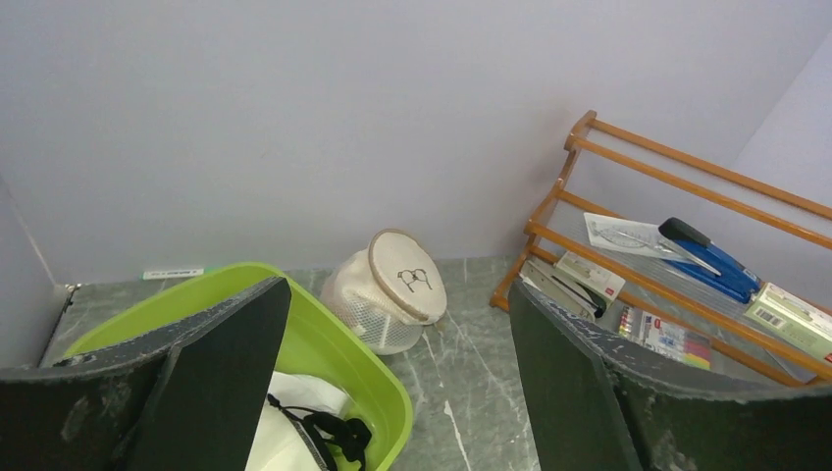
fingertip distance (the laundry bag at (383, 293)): 43.5 cm.
